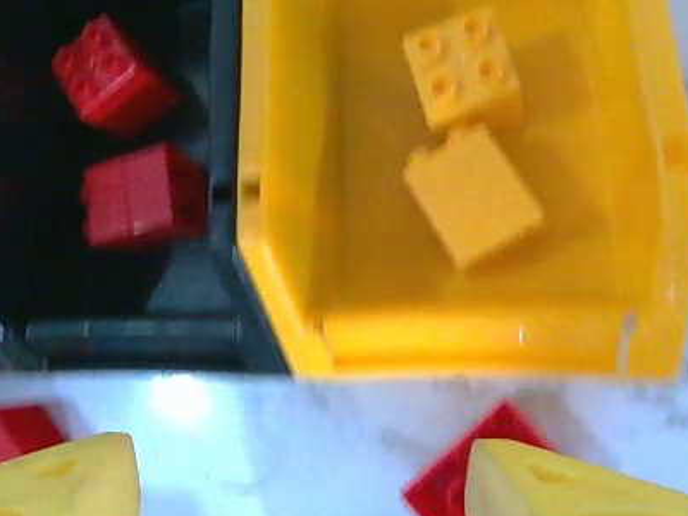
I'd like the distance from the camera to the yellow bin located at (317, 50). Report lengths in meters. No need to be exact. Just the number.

0.25

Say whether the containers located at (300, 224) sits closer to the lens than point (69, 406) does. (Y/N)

Y

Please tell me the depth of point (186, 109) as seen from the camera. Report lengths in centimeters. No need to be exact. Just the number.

30

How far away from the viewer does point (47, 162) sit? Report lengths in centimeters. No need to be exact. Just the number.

28

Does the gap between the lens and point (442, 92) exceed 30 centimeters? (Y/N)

N

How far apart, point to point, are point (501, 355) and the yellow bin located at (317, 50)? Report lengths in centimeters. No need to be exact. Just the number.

13

